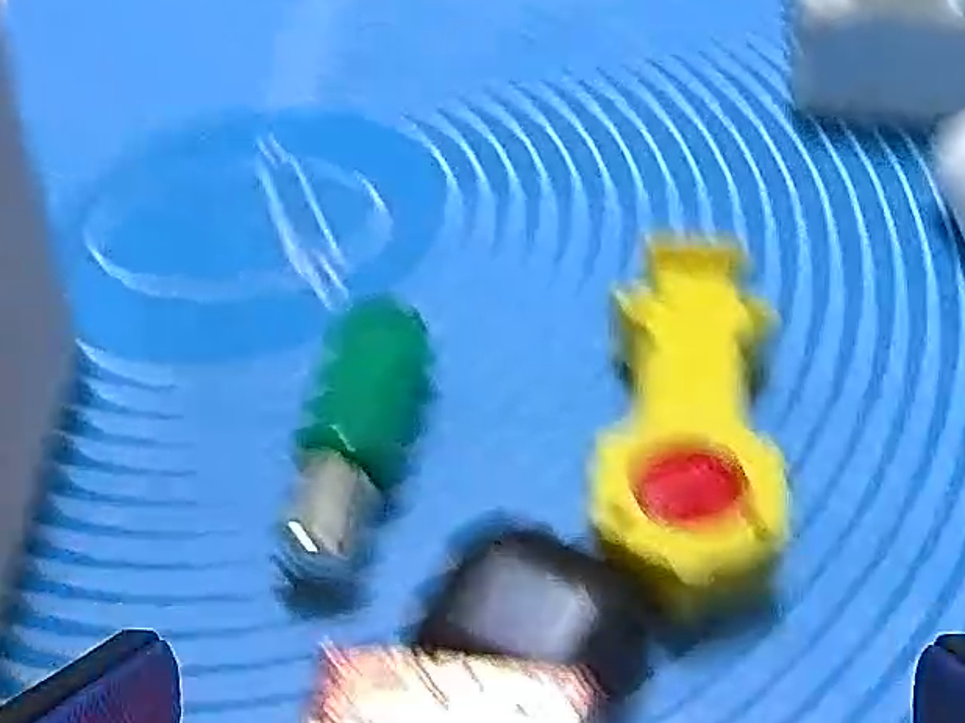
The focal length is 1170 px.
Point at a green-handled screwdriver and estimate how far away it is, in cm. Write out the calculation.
Location: (377, 361)
Edge pixels: (302, 428), (407, 459)
Apparent size = sqrt((407 - 302)^2 + (459 - 428)^2) = 109 px
True size ≈ 2.7 cm
Depth = focal length * true size / apparent size = 1170 * 2.7 / 109 = 29.0 cm
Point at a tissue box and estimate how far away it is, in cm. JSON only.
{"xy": [923, 44], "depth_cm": 37.2}
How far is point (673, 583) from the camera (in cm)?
25.1
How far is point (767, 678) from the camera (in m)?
0.257
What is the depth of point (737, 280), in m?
0.339
